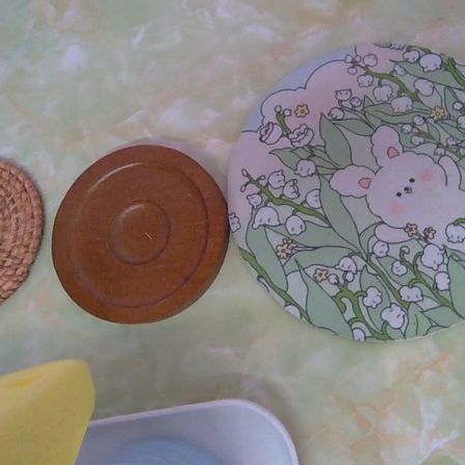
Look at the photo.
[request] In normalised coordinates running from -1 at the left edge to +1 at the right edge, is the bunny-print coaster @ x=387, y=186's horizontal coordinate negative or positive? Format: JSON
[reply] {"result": "positive"}
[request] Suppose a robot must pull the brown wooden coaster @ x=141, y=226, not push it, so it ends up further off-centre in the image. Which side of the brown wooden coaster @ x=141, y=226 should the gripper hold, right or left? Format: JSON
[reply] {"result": "left"}
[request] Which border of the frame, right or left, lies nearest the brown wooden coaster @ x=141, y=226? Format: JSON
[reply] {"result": "left"}
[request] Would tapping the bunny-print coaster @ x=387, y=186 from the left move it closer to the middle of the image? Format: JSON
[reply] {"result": "no"}
